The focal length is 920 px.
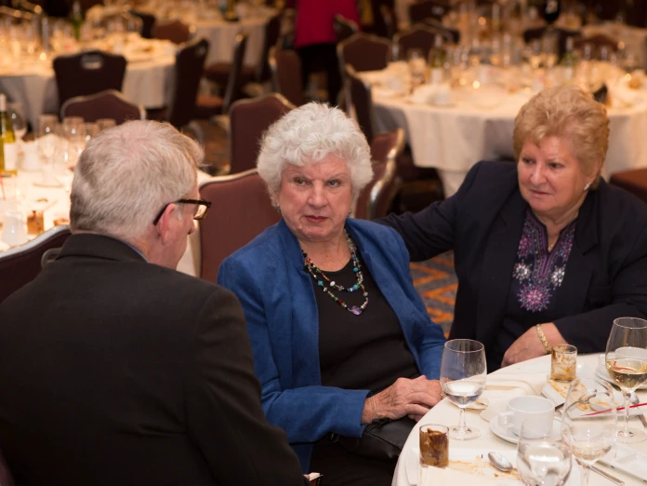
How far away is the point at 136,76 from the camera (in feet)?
22.5

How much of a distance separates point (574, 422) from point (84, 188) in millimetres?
1000

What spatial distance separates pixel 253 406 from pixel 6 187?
2.50 m

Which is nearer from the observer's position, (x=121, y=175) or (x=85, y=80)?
(x=121, y=175)

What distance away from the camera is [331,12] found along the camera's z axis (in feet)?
28.6

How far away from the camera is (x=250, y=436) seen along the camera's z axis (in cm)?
162

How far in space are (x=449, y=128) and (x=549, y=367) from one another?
3408 millimetres

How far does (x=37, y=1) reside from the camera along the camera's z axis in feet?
41.0

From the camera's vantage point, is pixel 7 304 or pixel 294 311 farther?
pixel 294 311

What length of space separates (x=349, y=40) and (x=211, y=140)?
6.34ft

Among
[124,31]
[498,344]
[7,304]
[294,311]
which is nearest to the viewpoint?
[7,304]

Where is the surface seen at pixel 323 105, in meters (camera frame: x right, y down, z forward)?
(0.00, -0.38, 2.57)

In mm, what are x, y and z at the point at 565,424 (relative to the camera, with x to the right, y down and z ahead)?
(427, 319, 1615)

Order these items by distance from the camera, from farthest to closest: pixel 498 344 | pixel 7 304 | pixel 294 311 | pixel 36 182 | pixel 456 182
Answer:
pixel 456 182 → pixel 36 182 → pixel 498 344 → pixel 294 311 → pixel 7 304

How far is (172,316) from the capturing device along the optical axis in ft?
5.10

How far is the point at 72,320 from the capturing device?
5.14 feet

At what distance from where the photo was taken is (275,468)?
5.49 feet

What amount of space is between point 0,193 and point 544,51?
4.61 metres

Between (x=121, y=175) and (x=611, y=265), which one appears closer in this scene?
(x=121, y=175)

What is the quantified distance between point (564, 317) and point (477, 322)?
271mm

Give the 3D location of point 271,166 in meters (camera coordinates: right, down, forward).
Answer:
(-0.14, -0.21, 2.51)

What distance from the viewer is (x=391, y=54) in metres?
7.46

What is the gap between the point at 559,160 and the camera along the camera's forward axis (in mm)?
2695
